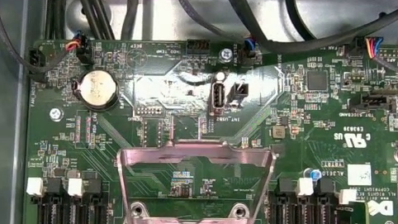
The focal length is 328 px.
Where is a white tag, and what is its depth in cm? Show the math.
Location: (358, 175)
Edges: (348, 175), (371, 175)
Size in pixels = 371 - 348 = 23 px
Physical size: about 1.3 cm
Distance = focal length * physical size / size in pixels = 328 * 1.3 / 23 = 18.5 cm
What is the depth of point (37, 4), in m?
0.195
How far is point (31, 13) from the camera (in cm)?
18.8
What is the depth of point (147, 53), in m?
0.186
